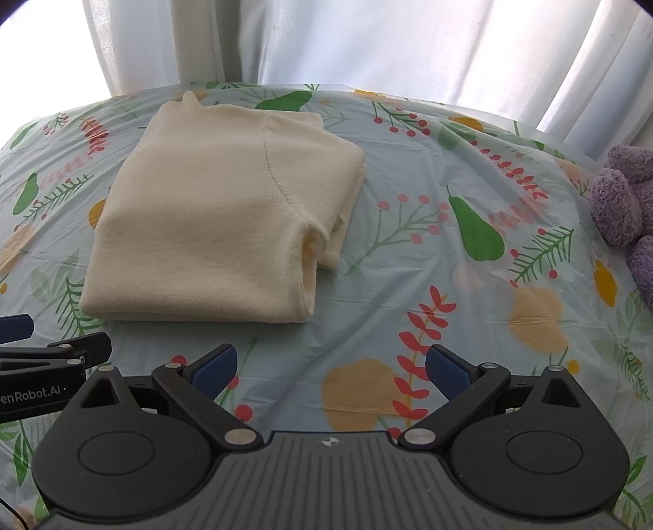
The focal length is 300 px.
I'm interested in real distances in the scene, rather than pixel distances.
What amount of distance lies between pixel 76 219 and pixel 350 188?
30.6cm

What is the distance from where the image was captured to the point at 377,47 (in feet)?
1.252

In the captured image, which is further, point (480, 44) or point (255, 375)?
point (480, 44)

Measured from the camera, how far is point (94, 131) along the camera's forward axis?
32.7cm

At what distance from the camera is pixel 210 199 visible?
8.45 inches

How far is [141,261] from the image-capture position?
194mm

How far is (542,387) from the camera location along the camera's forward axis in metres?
0.068

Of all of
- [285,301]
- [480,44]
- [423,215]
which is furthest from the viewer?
[480,44]

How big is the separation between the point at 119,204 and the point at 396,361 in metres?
0.254

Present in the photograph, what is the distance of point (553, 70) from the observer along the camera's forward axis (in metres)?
0.318

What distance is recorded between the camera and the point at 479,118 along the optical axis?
1.403 ft

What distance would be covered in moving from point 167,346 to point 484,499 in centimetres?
22.5

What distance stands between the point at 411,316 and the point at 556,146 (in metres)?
0.467

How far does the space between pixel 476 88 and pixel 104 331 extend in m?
0.619

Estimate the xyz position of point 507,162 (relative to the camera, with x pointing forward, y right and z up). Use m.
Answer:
(0.344, 0.241, 0.154)

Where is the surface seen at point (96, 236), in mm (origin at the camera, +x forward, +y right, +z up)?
(197, -193, 33)

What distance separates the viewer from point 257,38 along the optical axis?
14.12 inches

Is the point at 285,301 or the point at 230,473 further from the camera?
the point at 285,301

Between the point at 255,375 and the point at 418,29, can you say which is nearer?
the point at 255,375

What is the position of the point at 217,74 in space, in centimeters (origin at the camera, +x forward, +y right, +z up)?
(40.7, -18.9, 34.0)

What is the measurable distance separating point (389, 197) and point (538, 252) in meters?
0.175

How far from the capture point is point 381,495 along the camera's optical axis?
0.135 ft

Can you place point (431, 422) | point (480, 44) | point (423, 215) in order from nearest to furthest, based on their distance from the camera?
1. point (431, 422)
2. point (423, 215)
3. point (480, 44)
